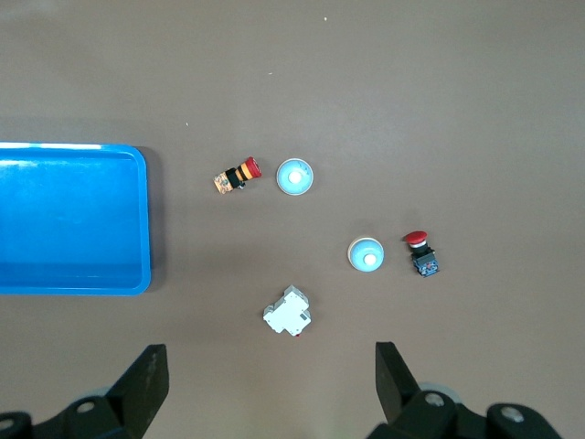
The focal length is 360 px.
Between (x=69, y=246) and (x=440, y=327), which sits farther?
(x=440, y=327)

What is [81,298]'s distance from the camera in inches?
25.82

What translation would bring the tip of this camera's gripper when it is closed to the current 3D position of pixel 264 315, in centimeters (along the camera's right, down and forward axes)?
(-4.4, 11.1, 47.8)

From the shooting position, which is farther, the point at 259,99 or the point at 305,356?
the point at 305,356

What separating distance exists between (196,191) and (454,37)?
0.514 metres

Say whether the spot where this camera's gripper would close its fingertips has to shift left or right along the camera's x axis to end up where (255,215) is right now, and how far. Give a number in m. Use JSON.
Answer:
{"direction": "left", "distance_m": 0.059}

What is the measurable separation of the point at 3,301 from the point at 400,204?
757 mm

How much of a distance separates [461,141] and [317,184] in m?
0.264

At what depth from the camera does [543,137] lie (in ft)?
2.037

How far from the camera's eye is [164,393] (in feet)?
0.471

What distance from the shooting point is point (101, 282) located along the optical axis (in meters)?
0.634

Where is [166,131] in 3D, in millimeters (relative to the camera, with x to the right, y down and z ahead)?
(-221, -155, 608)

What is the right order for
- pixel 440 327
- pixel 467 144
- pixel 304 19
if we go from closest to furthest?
pixel 304 19 → pixel 467 144 → pixel 440 327

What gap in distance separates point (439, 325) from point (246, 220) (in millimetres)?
419

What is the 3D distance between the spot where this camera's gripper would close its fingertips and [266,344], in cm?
54.6

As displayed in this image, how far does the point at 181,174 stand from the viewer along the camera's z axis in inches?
24.45

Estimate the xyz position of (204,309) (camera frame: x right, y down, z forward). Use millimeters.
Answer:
(-170, 167, 664)

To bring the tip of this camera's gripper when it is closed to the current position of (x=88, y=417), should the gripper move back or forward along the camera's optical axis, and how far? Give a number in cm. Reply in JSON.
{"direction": "back", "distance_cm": 6.5}

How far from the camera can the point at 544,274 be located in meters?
0.664

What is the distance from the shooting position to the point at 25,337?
667mm

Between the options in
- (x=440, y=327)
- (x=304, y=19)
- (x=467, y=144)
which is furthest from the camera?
(x=440, y=327)

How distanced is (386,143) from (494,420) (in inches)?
22.31

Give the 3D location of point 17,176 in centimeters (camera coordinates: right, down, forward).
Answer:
(-48.6, -7.7, 61.5)

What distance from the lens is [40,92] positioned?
23.38 inches

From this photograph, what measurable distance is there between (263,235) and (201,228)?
11.3cm

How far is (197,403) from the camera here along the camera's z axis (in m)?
0.697

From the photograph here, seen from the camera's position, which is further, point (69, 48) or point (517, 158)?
point (517, 158)
